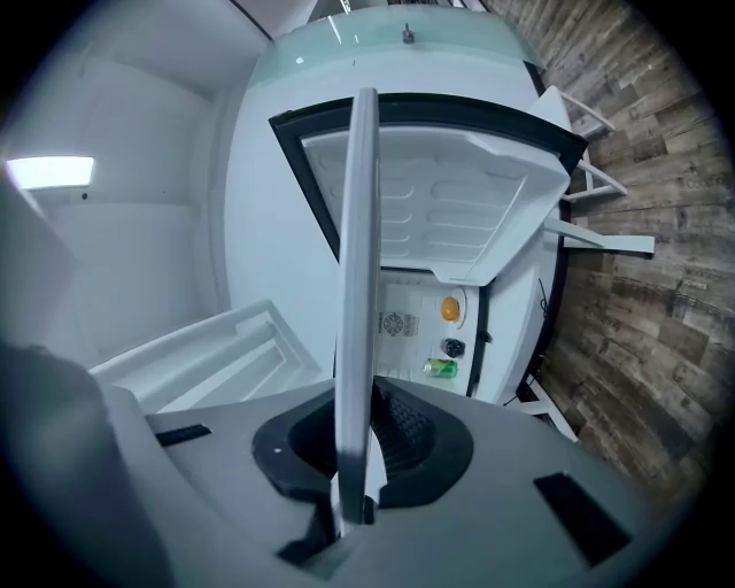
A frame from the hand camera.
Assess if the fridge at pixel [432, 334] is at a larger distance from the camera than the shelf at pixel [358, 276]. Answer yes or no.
Yes
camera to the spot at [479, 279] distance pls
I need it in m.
0.404 metres
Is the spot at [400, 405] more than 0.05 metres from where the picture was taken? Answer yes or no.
Yes
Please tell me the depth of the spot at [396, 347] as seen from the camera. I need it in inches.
27.6 inches
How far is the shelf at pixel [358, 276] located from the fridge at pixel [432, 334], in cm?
68.7 centimetres
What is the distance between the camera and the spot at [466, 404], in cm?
6.4 centimetres
